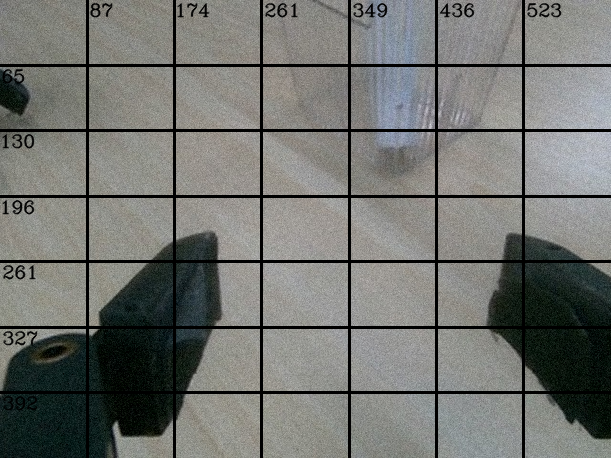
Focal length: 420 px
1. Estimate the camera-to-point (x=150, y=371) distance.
approximately 2.6in
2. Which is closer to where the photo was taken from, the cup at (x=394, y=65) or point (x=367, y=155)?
the cup at (x=394, y=65)
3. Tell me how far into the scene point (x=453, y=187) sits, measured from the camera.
approximately 9.1in
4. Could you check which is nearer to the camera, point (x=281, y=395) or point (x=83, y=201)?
point (x=281, y=395)
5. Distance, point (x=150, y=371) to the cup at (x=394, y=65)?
approximately 6.4in
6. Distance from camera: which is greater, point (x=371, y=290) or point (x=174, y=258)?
point (x=371, y=290)
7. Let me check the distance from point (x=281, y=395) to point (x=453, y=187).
approximately 5.7in
